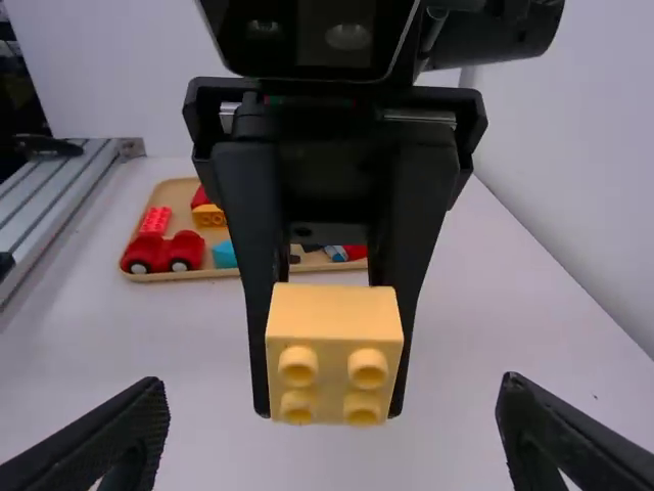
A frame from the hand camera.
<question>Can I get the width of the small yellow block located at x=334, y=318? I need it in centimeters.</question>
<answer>Approximately 3.1 cm.</answer>
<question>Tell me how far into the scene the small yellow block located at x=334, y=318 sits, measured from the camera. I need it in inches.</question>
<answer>Approximately 3.8 in.</answer>
